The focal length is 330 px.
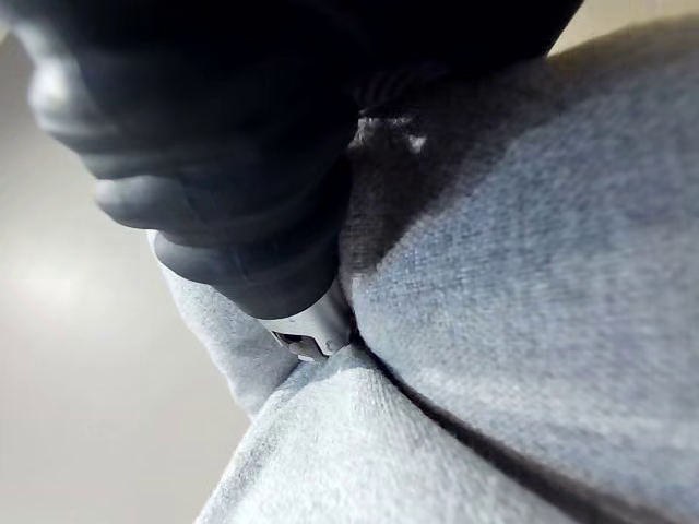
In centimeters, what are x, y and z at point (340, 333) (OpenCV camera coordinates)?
(0.0, 1.5, 8.6)

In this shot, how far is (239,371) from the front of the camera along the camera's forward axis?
116 millimetres

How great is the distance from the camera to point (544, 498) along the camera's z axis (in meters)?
0.041

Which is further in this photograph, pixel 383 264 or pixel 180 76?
pixel 383 264

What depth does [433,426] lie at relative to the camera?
2.22 inches

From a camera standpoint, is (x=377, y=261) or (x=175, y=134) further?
(x=377, y=261)

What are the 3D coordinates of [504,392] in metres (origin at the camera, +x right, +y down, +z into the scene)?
(0.023, 0.017, 0.047)

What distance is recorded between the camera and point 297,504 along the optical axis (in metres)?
0.065

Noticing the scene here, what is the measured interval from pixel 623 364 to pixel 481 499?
0.079 feet

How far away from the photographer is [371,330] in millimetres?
68

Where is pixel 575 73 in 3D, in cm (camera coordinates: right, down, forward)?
(2.7, -2.3, 3.8)

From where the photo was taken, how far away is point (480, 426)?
0.052 metres

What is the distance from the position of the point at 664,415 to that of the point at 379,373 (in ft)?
0.151

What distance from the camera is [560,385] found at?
0.040 metres

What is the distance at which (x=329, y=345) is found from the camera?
0.088 m

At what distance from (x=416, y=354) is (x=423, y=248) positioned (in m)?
0.020

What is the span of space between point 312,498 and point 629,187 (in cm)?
6.8

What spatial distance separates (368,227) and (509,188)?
2.6cm

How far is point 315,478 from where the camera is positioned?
0.214ft

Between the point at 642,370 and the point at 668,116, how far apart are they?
2.5 cm
